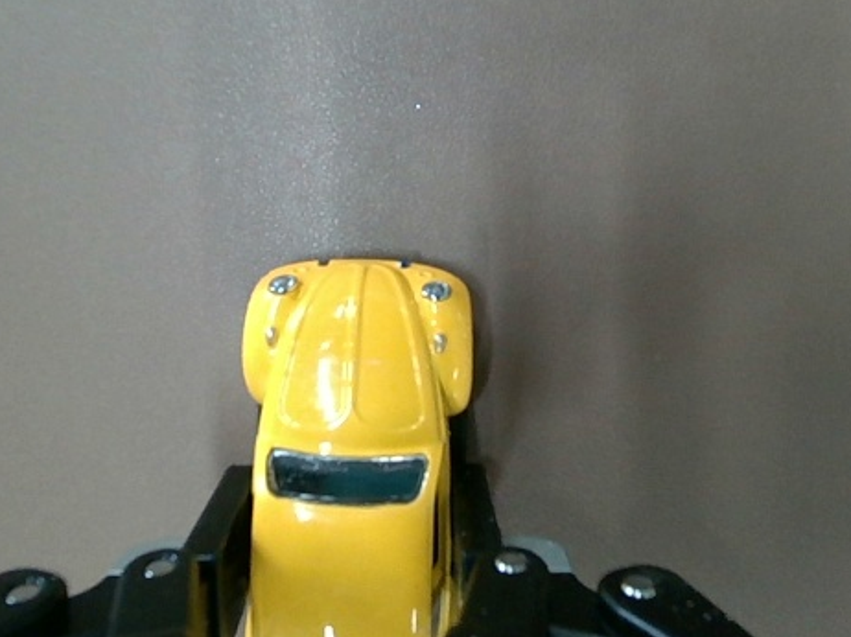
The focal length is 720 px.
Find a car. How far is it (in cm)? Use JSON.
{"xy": [358, 345], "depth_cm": 13.1}
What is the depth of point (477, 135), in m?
0.153
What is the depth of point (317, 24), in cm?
15.6
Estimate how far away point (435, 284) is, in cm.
13.9
